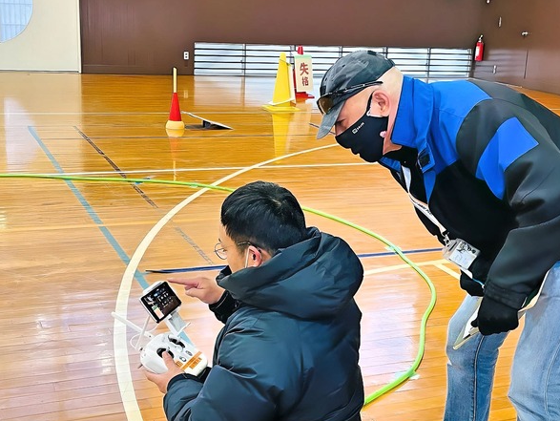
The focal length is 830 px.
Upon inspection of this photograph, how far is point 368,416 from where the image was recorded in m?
3.44

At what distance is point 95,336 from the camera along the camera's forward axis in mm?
4140

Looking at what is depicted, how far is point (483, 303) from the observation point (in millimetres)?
2164

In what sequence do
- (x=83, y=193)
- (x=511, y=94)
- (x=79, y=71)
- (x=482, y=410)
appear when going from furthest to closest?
(x=79, y=71) → (x=83, y=193) → (x=482, y=410) → (x=511, y=94)

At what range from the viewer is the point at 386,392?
3.66m

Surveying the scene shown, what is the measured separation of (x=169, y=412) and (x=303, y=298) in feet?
1.65

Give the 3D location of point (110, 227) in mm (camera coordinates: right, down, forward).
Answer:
(-1206, 127, 5936)

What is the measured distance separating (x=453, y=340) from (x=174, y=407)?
1.08 metres

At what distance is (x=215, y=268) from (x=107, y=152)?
381 centimetres

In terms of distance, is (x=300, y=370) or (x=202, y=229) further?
(x=202, y=229)

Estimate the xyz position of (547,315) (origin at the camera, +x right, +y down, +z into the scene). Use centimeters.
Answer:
(76, 30, 230)

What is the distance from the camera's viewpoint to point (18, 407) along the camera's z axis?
3.39m

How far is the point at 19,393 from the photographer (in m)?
3.51

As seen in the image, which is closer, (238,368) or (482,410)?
(238,368)

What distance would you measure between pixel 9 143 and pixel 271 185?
23.1ft

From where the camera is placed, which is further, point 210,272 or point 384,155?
point 210,272

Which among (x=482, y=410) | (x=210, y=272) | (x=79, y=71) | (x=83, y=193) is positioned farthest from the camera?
(x=79, y=71)

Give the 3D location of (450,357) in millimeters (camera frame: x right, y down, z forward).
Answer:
(599, 515, 2852)

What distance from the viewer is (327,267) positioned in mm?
2019

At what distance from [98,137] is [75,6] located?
6.95 metres

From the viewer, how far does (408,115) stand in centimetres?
228

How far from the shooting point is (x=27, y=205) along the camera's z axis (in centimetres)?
639

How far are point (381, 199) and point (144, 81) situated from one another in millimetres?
8798
